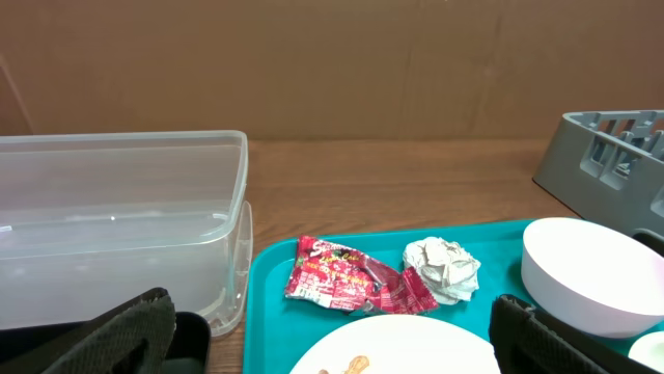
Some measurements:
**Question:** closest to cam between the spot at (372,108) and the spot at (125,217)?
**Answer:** The spot at (125,217).

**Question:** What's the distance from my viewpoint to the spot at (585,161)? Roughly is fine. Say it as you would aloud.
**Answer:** Forty-three centimetres.

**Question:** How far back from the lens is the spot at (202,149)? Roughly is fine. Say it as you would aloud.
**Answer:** Thirty-six centimetres.

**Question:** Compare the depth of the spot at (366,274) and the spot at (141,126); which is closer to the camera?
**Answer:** The spot at (366,274).

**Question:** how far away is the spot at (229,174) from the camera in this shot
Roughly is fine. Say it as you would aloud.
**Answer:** Thirty-eight centimetres.

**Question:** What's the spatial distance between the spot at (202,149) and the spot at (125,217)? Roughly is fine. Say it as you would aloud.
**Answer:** Thirteen centimetres.

